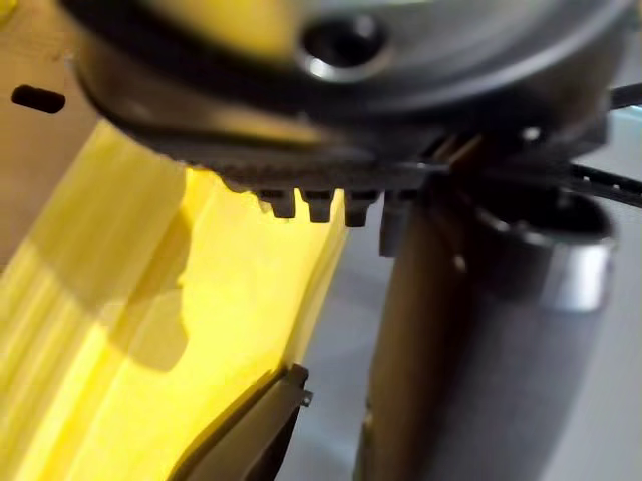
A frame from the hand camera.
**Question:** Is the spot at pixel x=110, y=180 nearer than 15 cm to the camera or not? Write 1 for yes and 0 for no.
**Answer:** 1

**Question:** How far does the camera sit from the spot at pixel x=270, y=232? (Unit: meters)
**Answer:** About 0.208 m.

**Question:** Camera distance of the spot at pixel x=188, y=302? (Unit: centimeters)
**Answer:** About 14.0 cm.

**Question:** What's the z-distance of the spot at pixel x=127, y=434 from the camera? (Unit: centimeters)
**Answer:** About 12.5 cm.

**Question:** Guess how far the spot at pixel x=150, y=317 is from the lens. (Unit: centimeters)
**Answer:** About 12.0 cm.

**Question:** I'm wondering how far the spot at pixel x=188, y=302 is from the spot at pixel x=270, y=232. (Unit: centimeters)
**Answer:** About 8.1 cm.

